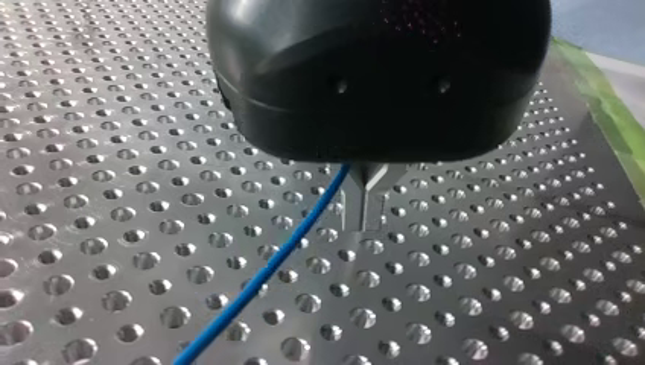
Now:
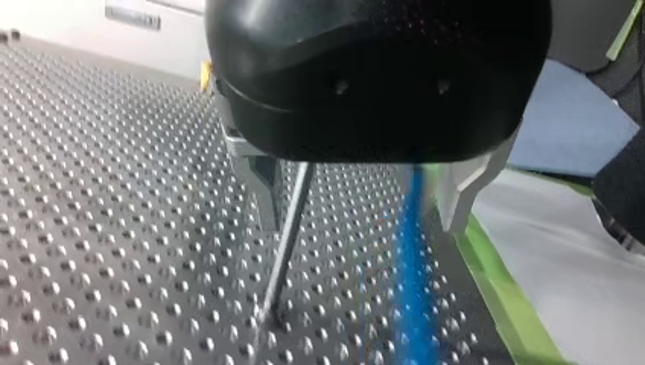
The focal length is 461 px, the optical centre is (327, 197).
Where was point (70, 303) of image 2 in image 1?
[209, 130]
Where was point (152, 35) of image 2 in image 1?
out of view
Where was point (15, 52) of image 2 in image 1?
out of view
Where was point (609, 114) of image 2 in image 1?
out of view
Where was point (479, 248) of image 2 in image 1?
[629, 135]
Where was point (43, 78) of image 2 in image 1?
out of view
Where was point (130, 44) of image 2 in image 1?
out of view
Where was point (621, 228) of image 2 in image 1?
out of view
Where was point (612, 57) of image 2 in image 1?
out of view
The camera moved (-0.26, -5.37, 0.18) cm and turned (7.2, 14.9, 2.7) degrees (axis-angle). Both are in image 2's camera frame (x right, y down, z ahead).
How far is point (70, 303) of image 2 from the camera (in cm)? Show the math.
Match in image 1: (209, 130)
Lens distortion: small
Corrected for the turn = (209, 130) rotated by (-7.2, -14.9, -2.7) degrees = (69, 194)
Parallax in y = 194 - 303 = -109 px
Pixels from centre = 194 - 197 = -3 px
Depth = (focal length × move down - pixels from centre × move ahead) / parallax = (461 × (-5.37) - (-3) × 0.18) / (-109) = (-2475.57 - (-0.54)) / (-109) = -2475.03 / (-109) = 22.7 cm
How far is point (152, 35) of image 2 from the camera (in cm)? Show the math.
Match in image 1: out of view, so can't triangulate
Depth ≈ 104.3 cm
